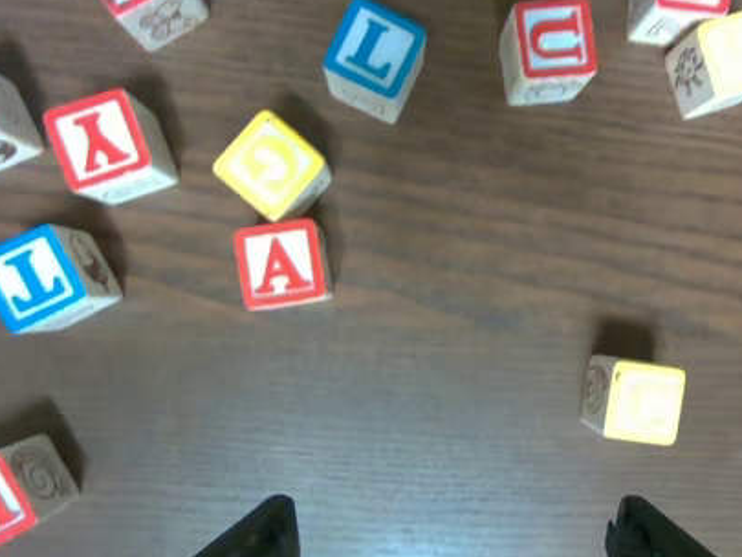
| width of the yellow block located at (x=268, y=165) in scene | 3 centimetres. |
| the yellow block located at (x=268, y=165) z-depth | 22 centimetres. |
